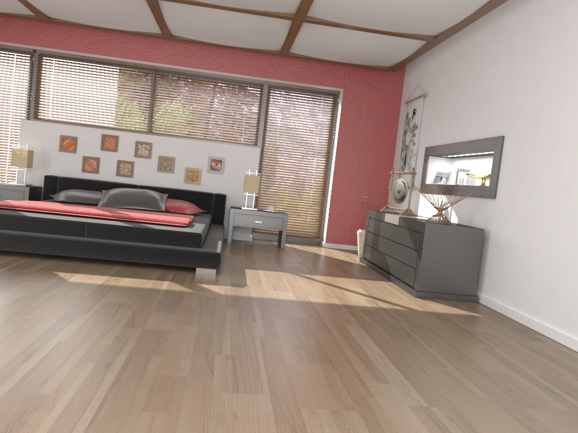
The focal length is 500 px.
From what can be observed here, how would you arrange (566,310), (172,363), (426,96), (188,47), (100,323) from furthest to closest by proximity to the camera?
(188,47)
(426,96)
(566,310)
(100,323)
(172,363)

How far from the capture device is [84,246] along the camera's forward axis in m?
3.85

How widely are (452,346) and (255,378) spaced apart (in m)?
1.29

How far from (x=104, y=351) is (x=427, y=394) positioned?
1.36 m

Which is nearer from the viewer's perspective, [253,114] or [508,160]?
[508,160]

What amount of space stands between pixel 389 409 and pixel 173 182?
4.92 meters

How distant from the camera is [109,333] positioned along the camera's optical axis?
2.36m

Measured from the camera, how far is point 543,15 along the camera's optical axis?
3.68 metres

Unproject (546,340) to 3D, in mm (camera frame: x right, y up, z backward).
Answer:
(1615, -778, -3144)

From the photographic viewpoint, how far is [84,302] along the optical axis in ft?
9.28

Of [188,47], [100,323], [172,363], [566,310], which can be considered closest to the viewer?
[172,363]

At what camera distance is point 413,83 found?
6265 millimetres

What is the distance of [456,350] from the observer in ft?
8.91

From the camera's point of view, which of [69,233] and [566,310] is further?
[69,233]

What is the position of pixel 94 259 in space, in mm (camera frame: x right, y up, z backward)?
(-1599, -350, -4116)

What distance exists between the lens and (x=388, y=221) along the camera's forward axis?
4.92 meters

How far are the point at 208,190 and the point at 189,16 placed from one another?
7.04ft

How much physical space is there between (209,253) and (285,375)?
2.02 metres

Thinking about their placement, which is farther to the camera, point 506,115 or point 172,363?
point 506,115

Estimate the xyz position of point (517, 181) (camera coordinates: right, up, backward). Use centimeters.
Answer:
(172, 26, -378)

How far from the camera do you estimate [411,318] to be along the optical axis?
3.31 meters

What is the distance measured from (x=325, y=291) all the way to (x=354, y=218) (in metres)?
2.94

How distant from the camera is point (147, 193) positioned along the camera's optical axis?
558 centimetres
